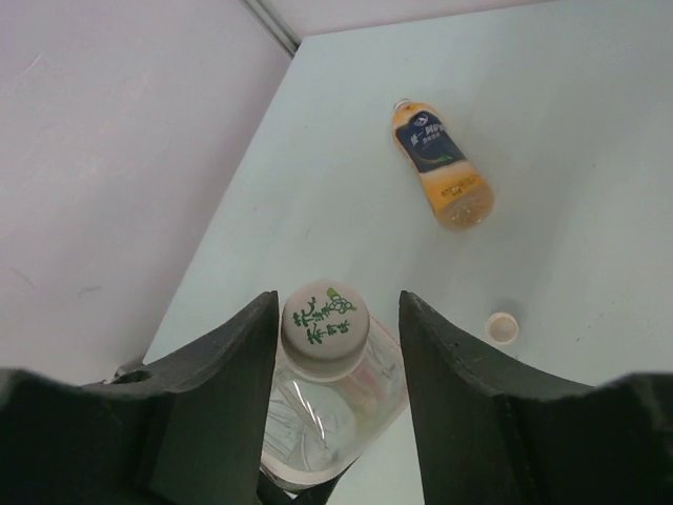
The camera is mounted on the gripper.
- After a horizontal flip of the picture, would the orange bottle @ (459, 195) sit further to the right or left than the cap @ (326, 316)?
- left
- To shift the view from the orange bottle @ (459, 195) toward the cap @ (326, 316), should the camera pan right or left?
- left
